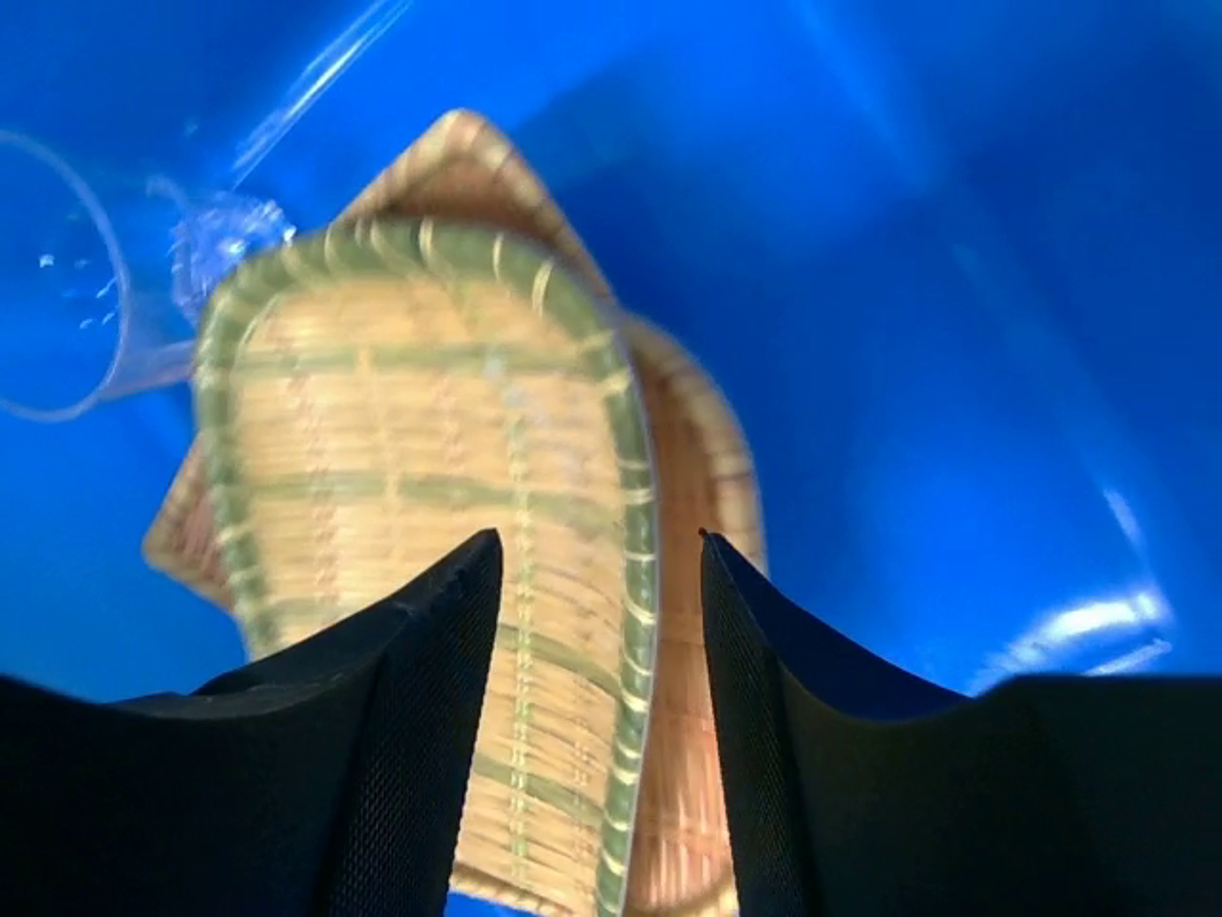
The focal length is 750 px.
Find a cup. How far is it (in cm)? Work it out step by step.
Pixel: (77, 266)
Edges: (83, 414), (148, 176)
Apparent size = sqrt((148 - 83)^2 + (414 - 176)^2) = 247 px
Actual size: about 9.4 cm
Distance from the camera = focal length * actual size / apparent size = 750 * 9.4 / 247 = 28.5 cm
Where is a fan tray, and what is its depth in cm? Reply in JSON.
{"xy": [711, 478], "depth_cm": 20.0}
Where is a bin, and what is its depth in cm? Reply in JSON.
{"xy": [955, 287], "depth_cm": 23.1}
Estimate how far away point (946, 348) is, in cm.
23.6
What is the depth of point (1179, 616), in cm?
23.4
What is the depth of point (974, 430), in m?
0.239
